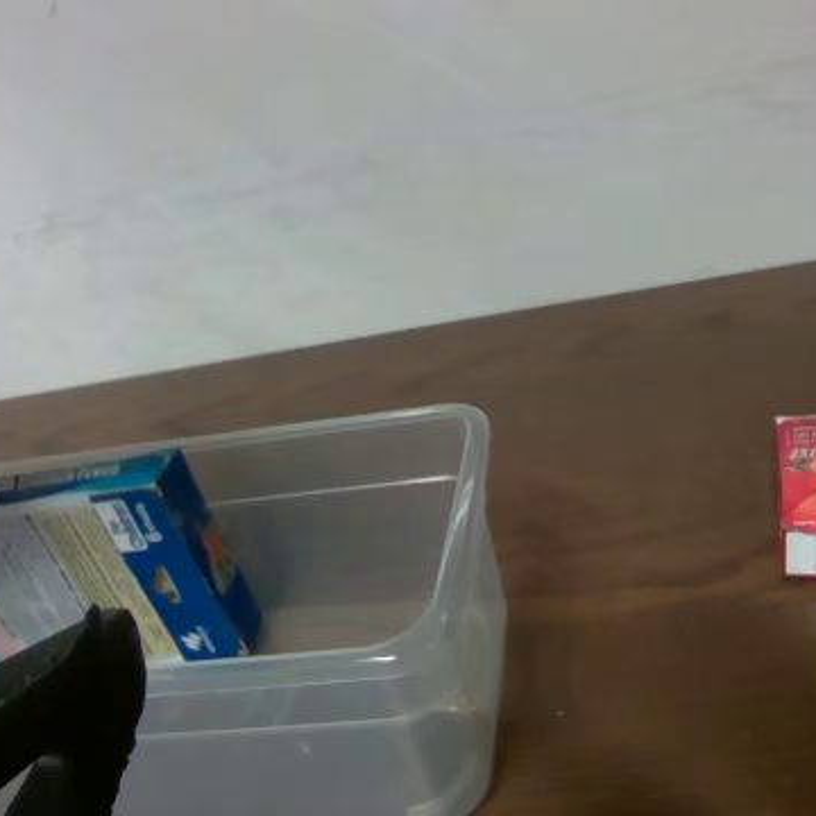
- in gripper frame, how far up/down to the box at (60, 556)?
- It's 10.8 cm down in the gripper's frame.
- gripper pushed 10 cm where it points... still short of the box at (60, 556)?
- Yes.
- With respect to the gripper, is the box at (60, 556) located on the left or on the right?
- That's left.
